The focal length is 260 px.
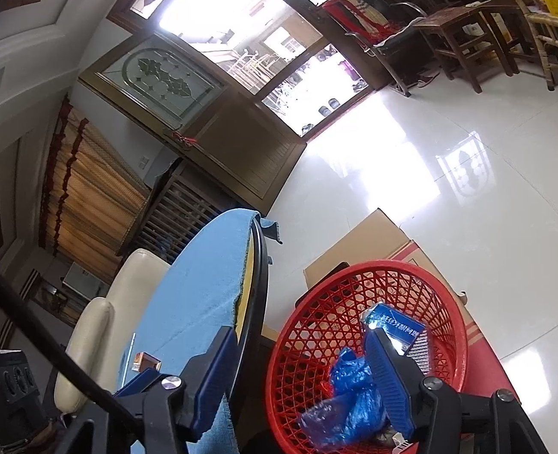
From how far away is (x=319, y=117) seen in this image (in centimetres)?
280.2

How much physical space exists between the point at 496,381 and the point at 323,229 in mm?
1319

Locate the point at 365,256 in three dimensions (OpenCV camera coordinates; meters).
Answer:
(0.164, 0.055, 0.480)

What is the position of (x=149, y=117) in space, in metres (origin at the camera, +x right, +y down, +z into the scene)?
(-1.002, -0.869, 1.747)

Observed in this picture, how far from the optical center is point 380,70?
81.29 inches

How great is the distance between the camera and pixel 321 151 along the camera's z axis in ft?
7.426

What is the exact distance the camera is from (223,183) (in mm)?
2060

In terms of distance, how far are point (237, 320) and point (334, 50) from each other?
2770 millimetres

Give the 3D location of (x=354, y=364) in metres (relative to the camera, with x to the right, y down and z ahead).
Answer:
(0.082, 0.150, 0.252)

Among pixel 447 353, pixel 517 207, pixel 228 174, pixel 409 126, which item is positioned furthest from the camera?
pixel 228 174

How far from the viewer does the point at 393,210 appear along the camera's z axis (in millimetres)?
1150

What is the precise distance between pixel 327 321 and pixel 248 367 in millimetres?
123

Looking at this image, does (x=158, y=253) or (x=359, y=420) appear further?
(x=158, y=253)

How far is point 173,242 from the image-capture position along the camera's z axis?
103.57 inches

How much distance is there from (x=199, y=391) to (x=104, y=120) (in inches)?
132.04

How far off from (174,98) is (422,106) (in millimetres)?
1877

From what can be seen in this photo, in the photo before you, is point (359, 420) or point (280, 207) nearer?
point (359, 420)

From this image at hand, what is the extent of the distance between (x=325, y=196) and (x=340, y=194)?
14.9cm

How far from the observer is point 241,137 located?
7.276 ft

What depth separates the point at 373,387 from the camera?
22.3cm

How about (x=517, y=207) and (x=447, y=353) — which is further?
(x=517, y=207)

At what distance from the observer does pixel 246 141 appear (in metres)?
2.241

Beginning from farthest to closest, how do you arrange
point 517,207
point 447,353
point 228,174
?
point 228,174 > point 517,207 > point 447,353
